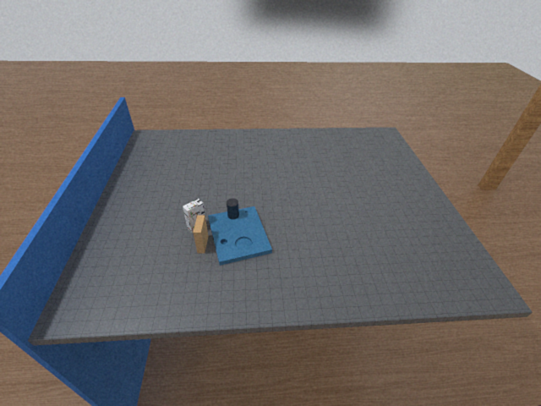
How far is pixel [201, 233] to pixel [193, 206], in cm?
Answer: 10.5
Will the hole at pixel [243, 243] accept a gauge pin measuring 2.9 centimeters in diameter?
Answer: yep
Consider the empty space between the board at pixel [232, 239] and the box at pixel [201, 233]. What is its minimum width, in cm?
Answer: 1.3
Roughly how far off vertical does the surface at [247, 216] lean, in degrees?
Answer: 90
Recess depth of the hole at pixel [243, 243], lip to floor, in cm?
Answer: 0.9
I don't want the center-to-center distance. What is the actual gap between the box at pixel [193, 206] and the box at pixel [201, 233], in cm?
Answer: 2.8
